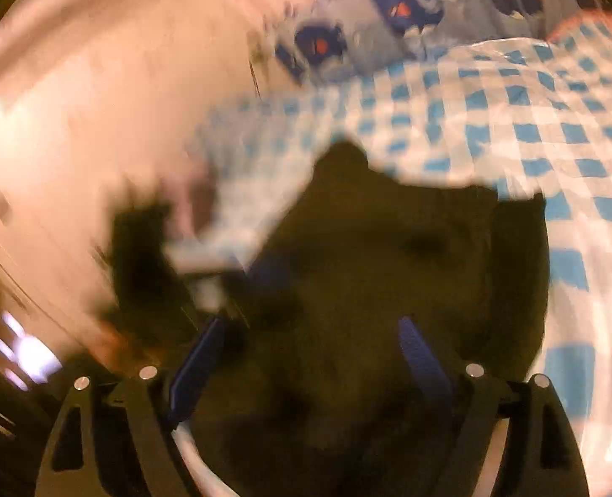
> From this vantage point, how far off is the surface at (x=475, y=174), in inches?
14.0 inches.
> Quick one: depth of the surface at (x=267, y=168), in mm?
879 millimetres.
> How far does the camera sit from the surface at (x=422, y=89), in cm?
56.7 centimetres.
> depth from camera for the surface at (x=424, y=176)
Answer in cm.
44.1 centimetres.
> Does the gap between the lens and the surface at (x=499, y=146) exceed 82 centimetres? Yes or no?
No.
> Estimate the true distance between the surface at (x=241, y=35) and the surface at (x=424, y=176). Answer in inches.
52.4 inches.
